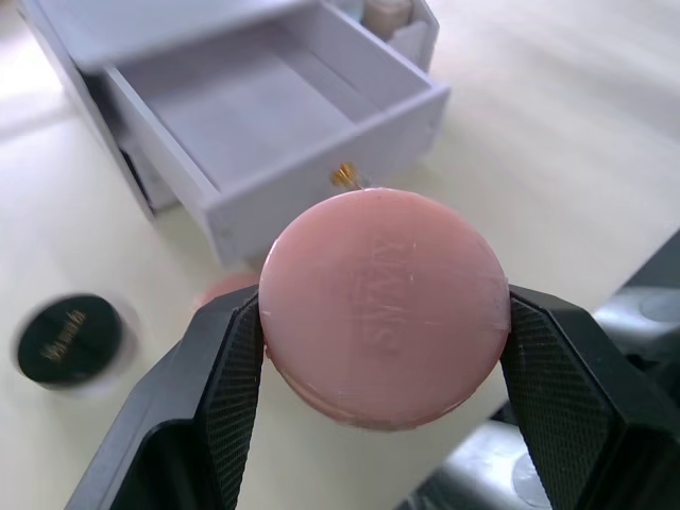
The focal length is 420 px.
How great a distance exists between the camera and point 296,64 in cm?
27.1

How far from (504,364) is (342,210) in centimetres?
4.7

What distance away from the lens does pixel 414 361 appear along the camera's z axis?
0.254 feet

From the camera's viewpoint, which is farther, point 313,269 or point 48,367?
point 48,367

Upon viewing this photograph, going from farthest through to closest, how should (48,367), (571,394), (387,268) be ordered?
(48,367), (387,268), (571,394)

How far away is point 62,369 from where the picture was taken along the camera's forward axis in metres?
0.210

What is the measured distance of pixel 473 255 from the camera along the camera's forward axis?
0.086 meters

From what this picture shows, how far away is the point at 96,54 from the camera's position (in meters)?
0.198

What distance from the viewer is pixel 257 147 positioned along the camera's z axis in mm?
228

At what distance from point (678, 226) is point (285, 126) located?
0.983 feet

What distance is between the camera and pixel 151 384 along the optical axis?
6.1 centimetres

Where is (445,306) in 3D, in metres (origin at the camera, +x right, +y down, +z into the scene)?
(0.021, 0.010, 0.081)

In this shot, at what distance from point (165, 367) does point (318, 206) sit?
0.045 m

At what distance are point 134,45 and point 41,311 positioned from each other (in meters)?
0.147

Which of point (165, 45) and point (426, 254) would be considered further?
point (165, 45)

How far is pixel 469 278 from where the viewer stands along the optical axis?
0.084m

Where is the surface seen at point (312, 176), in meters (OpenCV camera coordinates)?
(-0.013, -0.038, 0.204)
